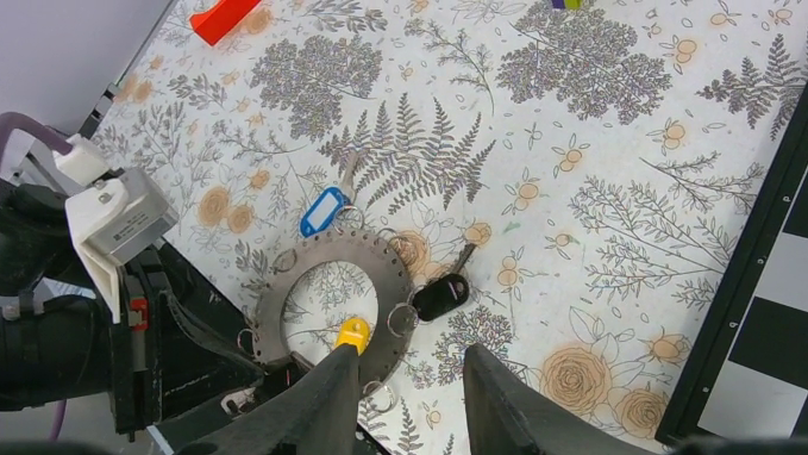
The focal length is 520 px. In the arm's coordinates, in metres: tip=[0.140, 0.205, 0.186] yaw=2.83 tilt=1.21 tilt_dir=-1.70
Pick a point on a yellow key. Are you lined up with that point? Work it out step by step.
Yellow key: at (350, 328)
Spot straight below the gripper: (548, 403)
Offset right in the picture ≈ -0.139 m
Offset up in the picture ≈ 0.059 m
Picture right, in the arm's axes = (cos(yaw), sin(yaw)) = (cos(2.83), sin(2.83)) = (-0.952, 0.307)
Picture up, in the arm's axes = (-sin(yaw), cos(yaw)) = (-0.307, -0.952)
Move = offset right × picture right + offset up × picture up = -0.139 × (-0.952, 0.307) + 0.059 × (-0.307, -0.952) = (0.114, -0.099) m
New position = tip + move = (0.140, 0.205) + (0.114, -0.099) = (0.254, 0.106) m
Distance to move = √(0.114² + (-0.099)²) = 0.151 m
Lined up (within 0.02 m)? 0.151 ≥ 0.02, so no
